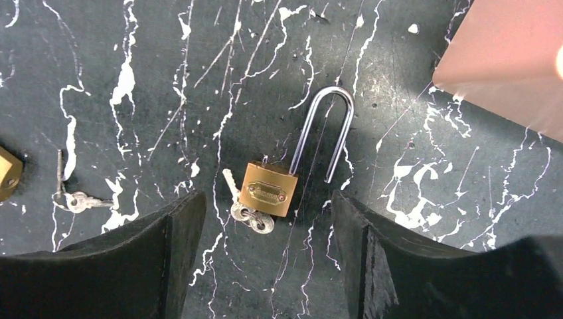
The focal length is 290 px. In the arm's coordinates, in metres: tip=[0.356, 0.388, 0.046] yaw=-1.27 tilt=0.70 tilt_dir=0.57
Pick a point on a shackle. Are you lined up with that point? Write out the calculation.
Shackle: pixel (331, 90)
Spot straight below the gripper: (273, 187)
Offset right in the image ≈ 0.030 m
Offset up in the image ≈ 0.054 m
Image right, in the arm's axes = (cos(yaw), sin(yaw)) = (cos(-1.27), sin(-1.27)) = (0.296, -0.955)
Image up, in the arm's axes = (-sin(yaw), cos(yaw)) = (0.955, 0.296)
Move = offset right × image right + offset up × image up = 0.030 × (0.296, -0.955) + 0.054 × (0.955, 0.296) = (0.060, -0.013) m
Target = tip + move = (0.356, 0.388) + (0.060, -0.013) = (0.416, 0.375) m
Distance to move = √(0.060² + (-0.013)²) = 0.061 m
Lined up (within 0.02 m)? 0.061 ≥ 0.02, so no
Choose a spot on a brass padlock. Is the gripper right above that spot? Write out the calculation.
Brass padlock: pixel (270, 181)
Spot straight below the gripper: (273, 187)
Offset right in the image ≈ -0.002 m
Offset up in the image ≈ 0.004 m
Image right, in the arm's axes = (cos(yaw), sin(yaw)) = (cos(-1.27), sin(-1.27)) = (0.296, -0.955)
Image up, in the arm's axes = (-sin(yaw), cos(yaw)) = (0.955, 0.296)
Move = offset right × image right + offset up × image up = -0.002 × (0.296, -0.955) + 0.004 × (0.955, 0.296) = (0.003, 0.003) m
Target = tip + move = (0.356, 0.388) + (0.003, 0.003) = (0.359, 0.391) m
Distance to move = √(0.003² + 0.003²) = 0.004 m
Lined up (within 0.02 m)? 0.004 < 0.02, so yes
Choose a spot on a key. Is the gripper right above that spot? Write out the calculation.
Key: pixel (81, 202)
Spot straight below the gripper: (273, 187)
Offset right in the image ≈ -0.142 m
Offset up in the image ≈ -0.021 m
Image right, in the arm's axes = (cos(yaw), sin(yaw)) = (cos(-1.27), sin(-1.27)) = (0.296, -0.955)
Image up, in the arm's axes = (-sin(yaw), cos(yaw)) = (0.955, 0.296)
Move = offset right × image right + offset up × image up = -0.142 × (0.296, -0.955) + (-0.021) × (0.955, 0.296) = (-0.062, 0.129) m
Target = tip + move = (0.356, 0.388) + (-0.062, 0.129) = (0.294, 0.517) m
Distance to move = √((-0.062)² + 0.129²) = 0.143 m
Lined up (within 0.02 m)? 0.143 ≥ 0.02, so no
